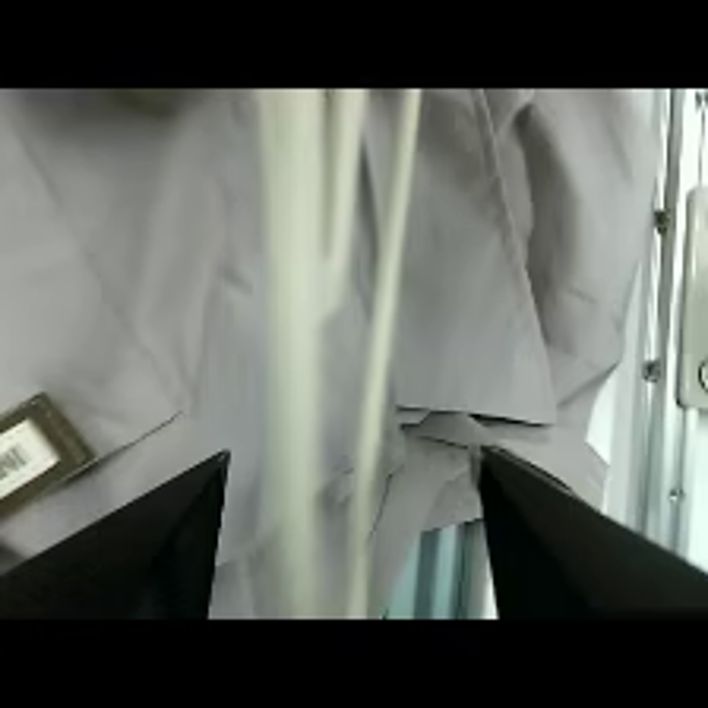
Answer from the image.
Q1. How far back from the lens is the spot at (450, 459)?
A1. 30.1 cm

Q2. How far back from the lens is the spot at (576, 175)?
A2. 31.4 cm

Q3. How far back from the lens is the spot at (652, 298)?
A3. 35.0 cm

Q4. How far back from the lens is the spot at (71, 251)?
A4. 24.2 cm

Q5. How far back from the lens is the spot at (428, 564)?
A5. 30.8 cm

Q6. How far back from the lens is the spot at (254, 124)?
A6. 25.7 cm

